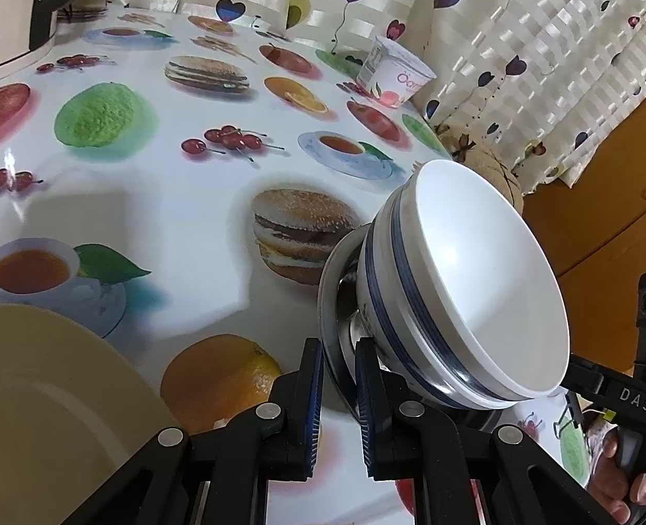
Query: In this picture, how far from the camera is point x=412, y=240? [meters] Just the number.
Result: 0.095
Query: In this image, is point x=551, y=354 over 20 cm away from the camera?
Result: no
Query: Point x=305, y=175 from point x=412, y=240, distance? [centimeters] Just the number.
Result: 17.8
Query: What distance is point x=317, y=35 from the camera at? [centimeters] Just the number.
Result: 45.9
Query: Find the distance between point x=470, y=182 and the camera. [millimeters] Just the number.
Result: 144
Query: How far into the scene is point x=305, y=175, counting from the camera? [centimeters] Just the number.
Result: 25.6
